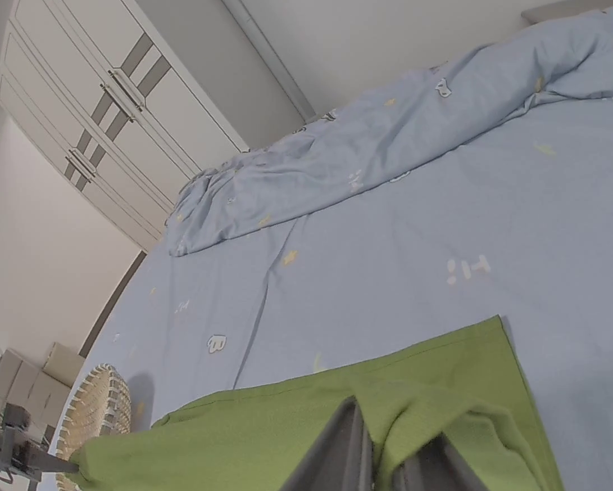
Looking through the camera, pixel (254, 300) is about 49 centimeters away.
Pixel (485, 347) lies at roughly 21 centimeters from the camera.
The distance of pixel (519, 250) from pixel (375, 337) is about 18 centimeters.
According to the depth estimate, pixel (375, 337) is 30 centimeters from the camera.
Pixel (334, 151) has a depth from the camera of 57 centimeters.
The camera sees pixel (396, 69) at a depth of 124 centimeters.
